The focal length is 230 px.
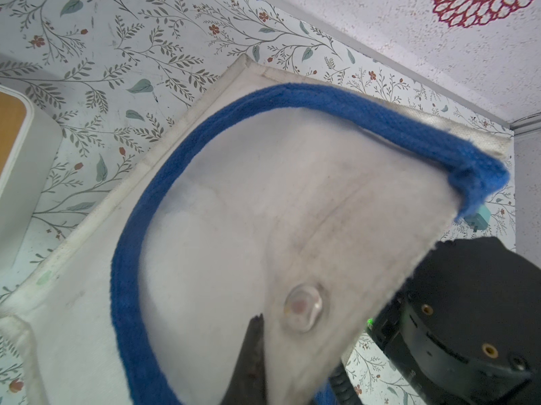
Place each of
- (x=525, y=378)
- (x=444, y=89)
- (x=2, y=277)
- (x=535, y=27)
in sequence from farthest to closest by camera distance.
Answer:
(x=444, y=89) → (x=535, y=27) → (x=2, y=277) → (x=525, y=378)

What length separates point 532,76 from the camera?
503 mm

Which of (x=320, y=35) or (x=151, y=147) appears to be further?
(x=320, y=35)

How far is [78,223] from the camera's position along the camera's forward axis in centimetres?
26.9

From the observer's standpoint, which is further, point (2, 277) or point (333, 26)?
point (333, 26)

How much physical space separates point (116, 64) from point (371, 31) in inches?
18.09

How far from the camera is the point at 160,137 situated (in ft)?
1.001

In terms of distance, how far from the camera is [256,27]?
368 millimetres

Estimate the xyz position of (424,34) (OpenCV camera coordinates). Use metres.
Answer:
(0.306, -0.313, 0.447)

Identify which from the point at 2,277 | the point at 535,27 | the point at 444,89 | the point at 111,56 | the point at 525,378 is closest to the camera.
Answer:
the point at 525,378

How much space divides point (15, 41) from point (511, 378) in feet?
1.601

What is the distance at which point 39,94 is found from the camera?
0.871 ft

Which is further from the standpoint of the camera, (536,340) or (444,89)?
(444,89)

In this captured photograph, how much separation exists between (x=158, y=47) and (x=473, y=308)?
0.409 metres

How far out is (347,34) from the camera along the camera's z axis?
0.438 m

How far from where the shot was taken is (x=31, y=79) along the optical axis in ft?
0.867

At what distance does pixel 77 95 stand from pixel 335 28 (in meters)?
0.433

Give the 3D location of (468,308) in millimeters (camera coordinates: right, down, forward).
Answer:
(87, 43, 99)

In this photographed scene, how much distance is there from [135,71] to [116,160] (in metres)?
0.117

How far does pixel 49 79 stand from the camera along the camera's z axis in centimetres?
27.0

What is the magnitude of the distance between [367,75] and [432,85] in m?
0.191

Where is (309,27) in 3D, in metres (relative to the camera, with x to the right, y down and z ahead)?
(0.070, -0.296, 0.404)

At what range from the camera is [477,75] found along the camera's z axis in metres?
0.519
